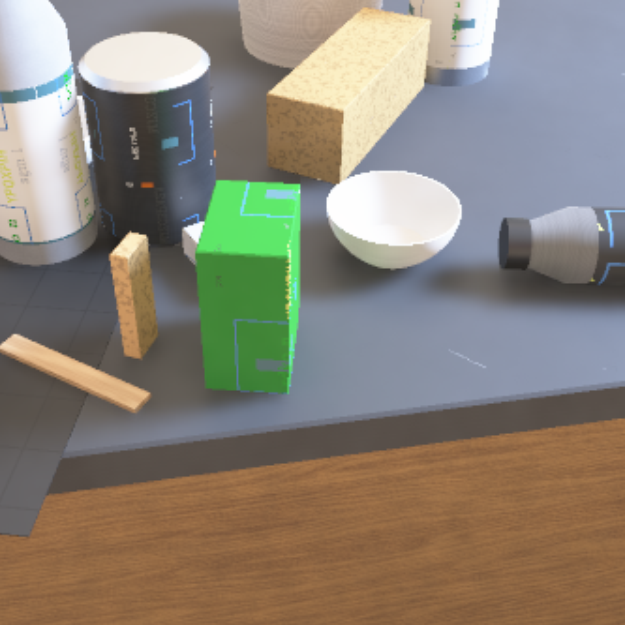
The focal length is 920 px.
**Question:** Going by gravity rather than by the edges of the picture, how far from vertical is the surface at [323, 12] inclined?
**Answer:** 3 deg

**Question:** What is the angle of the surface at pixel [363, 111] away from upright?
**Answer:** 0 deg

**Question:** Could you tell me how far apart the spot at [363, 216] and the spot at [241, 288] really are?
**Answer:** 17.5 cm

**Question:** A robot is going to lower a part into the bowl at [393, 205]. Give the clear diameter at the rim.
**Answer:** 7.8 cm

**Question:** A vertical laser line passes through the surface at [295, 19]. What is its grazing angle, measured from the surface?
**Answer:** 3 deg

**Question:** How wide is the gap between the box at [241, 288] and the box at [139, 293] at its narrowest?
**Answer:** 3.3 cm

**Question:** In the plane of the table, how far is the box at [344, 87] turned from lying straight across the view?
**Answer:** 65 deg

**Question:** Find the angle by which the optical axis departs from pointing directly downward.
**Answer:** 50 deg

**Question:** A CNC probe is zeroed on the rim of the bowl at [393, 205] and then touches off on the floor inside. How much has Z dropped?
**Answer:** 2.9 cm

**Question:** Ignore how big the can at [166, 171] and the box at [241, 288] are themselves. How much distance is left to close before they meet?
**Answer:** 6.8 cm

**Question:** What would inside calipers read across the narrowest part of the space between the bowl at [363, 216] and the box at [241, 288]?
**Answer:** 4.7 cm

